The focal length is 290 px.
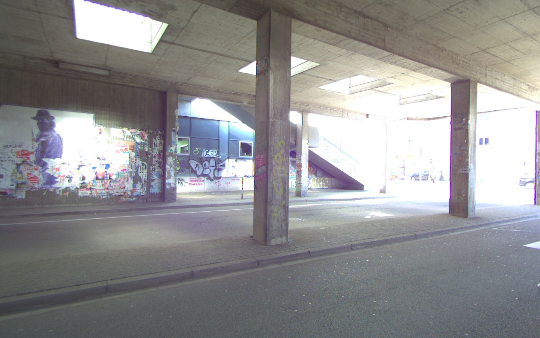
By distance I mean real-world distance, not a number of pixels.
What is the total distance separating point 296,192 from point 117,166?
884 cm

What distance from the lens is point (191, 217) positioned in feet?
28.2

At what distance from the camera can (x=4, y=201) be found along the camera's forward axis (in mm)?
9636

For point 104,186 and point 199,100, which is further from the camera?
point 199,100

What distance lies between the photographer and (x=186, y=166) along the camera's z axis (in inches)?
643

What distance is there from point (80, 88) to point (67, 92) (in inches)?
17.4

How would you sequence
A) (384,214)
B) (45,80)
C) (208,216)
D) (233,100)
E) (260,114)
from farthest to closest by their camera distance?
(233,100), (45,80), (384,214), (208,216), (260,114)

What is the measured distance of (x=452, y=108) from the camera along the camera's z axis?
9.31 meters

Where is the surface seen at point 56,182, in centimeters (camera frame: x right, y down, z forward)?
(-759, 46, 1037)

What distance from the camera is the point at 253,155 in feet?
18.1

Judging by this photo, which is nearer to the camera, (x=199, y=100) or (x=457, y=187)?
(x=457, y=187)

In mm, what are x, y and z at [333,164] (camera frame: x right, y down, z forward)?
(4230, -284, 19783)

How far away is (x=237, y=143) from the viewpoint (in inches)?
705

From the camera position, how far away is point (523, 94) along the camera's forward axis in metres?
11.3

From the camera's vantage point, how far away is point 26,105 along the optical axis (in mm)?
9898

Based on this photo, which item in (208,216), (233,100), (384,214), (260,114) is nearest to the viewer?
(260,114)

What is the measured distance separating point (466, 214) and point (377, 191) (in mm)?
10045

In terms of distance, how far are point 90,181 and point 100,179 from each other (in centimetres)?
33

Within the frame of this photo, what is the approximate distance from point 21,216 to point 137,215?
3.39 m

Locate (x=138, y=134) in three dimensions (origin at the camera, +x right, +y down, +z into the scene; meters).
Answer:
(-5.30, -1.34, 11.80)

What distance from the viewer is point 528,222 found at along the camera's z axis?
8477 millimetres

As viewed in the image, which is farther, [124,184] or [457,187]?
[124,184]

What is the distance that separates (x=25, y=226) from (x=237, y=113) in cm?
1047
